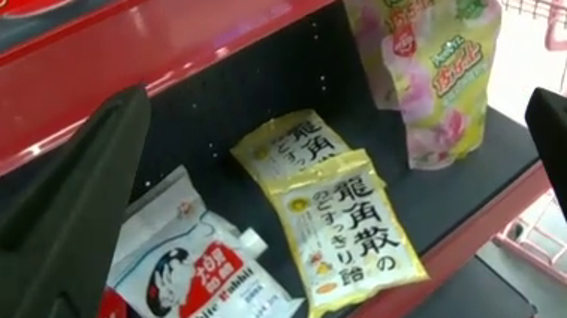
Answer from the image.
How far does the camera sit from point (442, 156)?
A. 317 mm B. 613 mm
B

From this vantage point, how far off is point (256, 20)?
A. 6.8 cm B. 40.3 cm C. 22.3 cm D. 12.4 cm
C

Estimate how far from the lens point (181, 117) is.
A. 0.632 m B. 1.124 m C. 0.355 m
A

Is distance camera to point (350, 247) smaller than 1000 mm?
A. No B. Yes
B

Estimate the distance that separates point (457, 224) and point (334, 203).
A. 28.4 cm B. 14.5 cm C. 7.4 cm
B

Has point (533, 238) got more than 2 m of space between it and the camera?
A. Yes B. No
B

